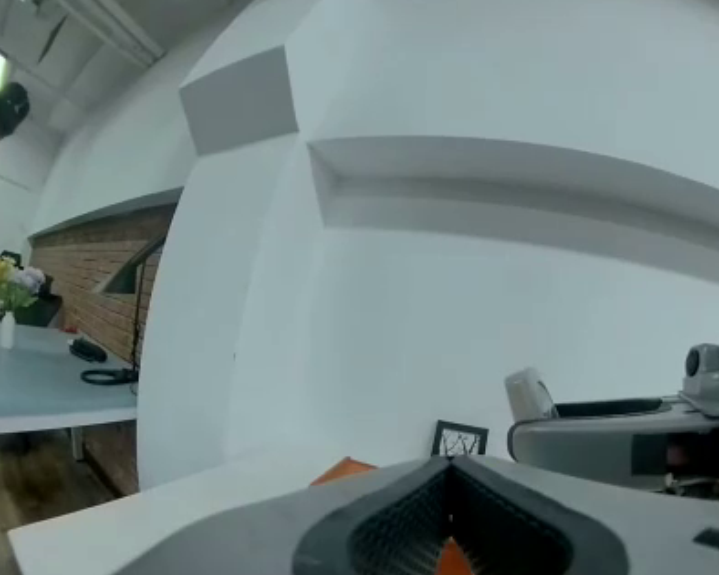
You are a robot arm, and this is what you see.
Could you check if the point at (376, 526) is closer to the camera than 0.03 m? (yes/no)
no
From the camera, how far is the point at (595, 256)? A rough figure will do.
0.47 m
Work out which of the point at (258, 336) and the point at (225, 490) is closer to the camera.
the point at (225, 490)
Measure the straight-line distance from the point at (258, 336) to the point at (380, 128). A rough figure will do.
0.51 m
